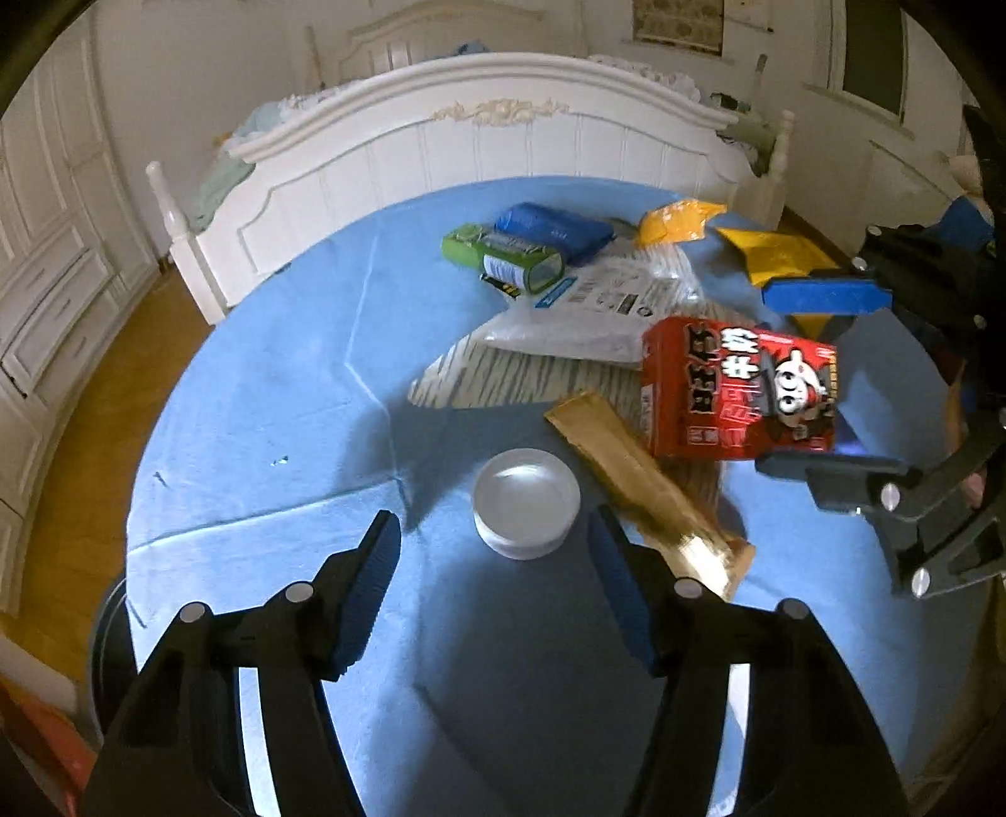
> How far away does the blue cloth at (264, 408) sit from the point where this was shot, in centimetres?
16.7 centimetres
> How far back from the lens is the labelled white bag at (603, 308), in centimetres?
17.5 centimetres
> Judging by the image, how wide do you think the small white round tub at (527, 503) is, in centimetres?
3.6 centimetres
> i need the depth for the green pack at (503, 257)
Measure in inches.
8.2 inches
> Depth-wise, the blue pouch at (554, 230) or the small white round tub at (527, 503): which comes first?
The small white round tub
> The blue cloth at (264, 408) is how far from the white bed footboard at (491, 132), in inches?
35.8 inches
